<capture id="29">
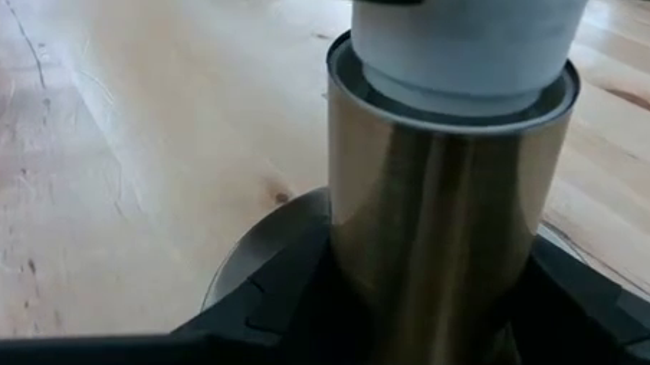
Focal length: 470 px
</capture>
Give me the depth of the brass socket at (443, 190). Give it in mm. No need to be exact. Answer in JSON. {"result_mm": 62}
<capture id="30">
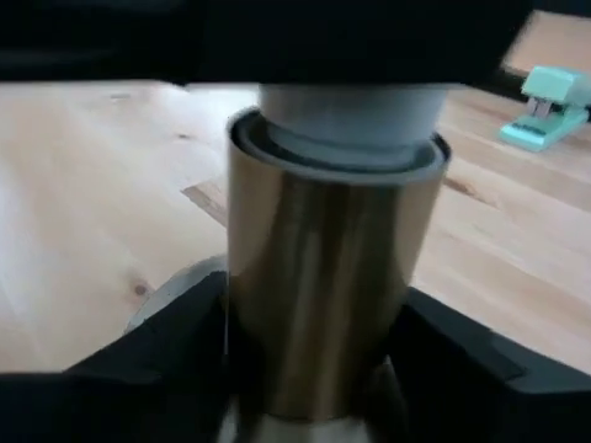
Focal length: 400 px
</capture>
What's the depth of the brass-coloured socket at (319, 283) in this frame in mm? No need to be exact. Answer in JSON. {"result_mm": 71}
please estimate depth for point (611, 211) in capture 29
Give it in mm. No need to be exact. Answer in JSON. {"result_mm": 158}
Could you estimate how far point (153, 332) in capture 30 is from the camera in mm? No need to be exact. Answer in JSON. {"result_mm": 68}
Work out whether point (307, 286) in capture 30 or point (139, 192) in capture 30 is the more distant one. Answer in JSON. {"result": "point (139, 192) in capture 30"}
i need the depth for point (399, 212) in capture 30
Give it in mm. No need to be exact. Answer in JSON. {"result_mm": 67}
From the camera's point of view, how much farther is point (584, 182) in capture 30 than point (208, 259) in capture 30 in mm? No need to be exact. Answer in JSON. {"result_mm": 106}
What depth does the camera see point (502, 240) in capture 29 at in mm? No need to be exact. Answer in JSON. {"result_mm": 69}
